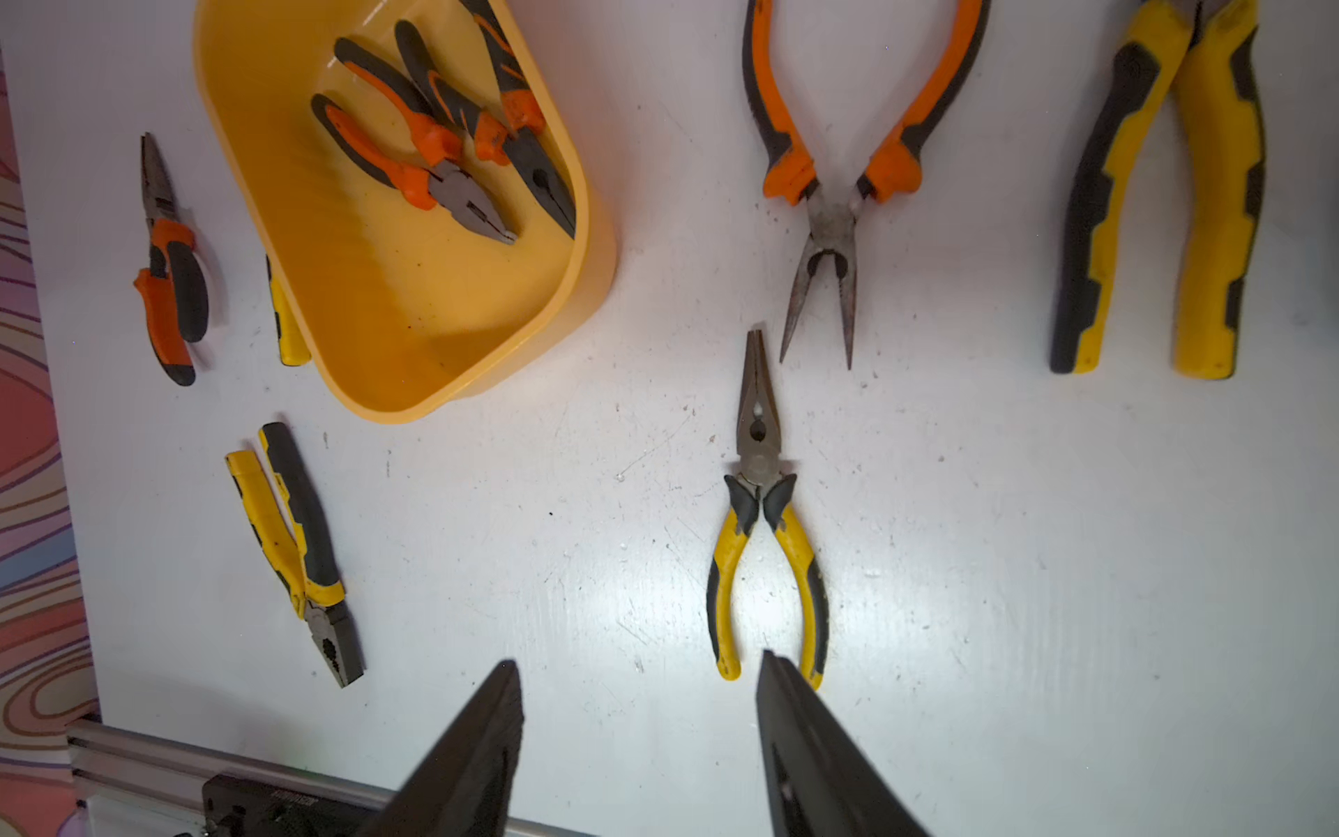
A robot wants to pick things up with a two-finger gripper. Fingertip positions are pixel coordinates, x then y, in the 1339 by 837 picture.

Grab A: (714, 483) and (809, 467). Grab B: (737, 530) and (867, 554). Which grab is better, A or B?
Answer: A

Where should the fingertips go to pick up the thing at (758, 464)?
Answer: [[704, 504], [830, 514]]

